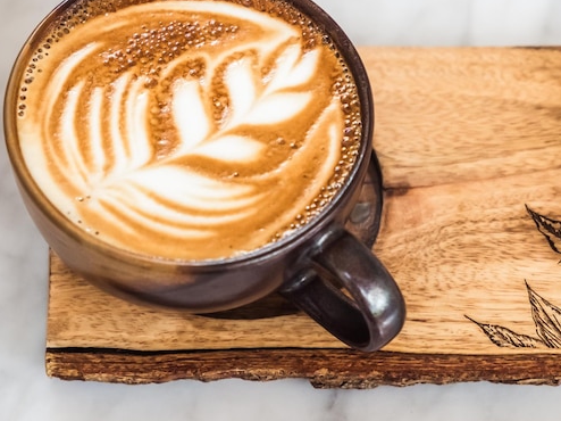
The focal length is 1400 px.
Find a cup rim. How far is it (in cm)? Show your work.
Pixel: (207, 262)
Endpoints: (2, 125), (370, 108)
Span in pixels = sqrt((370 - 2)**2 + (125 - 108)**2) = 368 px
Real span ~ 10.6 cm
Depth = focal length * real span / span in pixels = 1400 * 10.6 / 368 = 40.3 cm
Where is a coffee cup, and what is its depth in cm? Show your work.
Pixel: (201, 148)
Endpoints: (44, 18), (402, 312)
Span in pixels = sqrt((402 - 44)**2 + (312 - 18)**2) = 463 px
Real span ~ 13.5 cm
Depth = focal length * real span / span in pixels = 1400 * 13.5 / 463 = 40.8 cm
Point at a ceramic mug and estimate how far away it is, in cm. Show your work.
Pixel: (250, 274)
Endpoints: (8, 87), (403, 319)
Span in pixels = sqrt((403 - 8)**2 + (319 - 87)**2) = 458 px
Real span ~ 12.7 cm
Depth = focal length * real span / span in pixels = 1400 * 12.7 / 458 = 38.8 cm
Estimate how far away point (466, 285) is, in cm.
43.4
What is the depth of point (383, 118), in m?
0.47
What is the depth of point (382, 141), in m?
0.46
